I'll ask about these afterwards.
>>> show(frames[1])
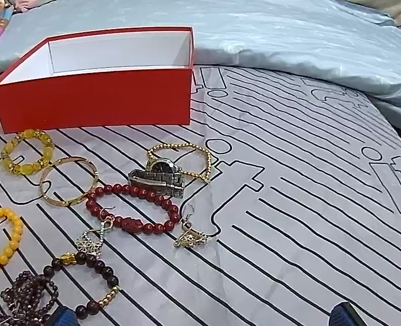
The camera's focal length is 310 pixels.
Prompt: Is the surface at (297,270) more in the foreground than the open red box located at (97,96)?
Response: Yes

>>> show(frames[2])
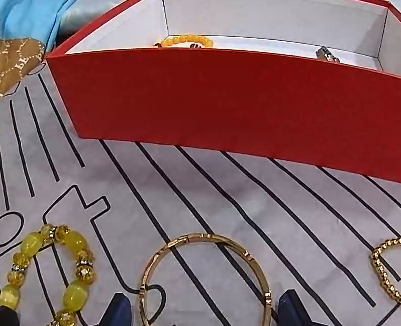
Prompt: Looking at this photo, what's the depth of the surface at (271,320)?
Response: 11.0 cm

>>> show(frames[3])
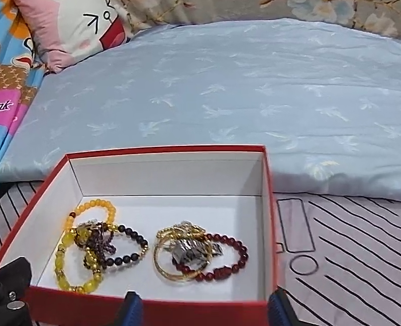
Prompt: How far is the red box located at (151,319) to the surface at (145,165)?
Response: 18.6 cm

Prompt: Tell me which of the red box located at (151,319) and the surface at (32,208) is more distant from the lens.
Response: The surface at (32,208)

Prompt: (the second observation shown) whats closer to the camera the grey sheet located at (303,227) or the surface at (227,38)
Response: The grey sheet located at (303,227)

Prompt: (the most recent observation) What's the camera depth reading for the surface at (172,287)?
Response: 25.5 cm

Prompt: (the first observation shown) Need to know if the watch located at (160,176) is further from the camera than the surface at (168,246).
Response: Yes

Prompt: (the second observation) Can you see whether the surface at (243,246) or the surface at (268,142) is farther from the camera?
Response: The surface at (268,142)

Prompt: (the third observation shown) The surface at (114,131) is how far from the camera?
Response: 43.4 cm

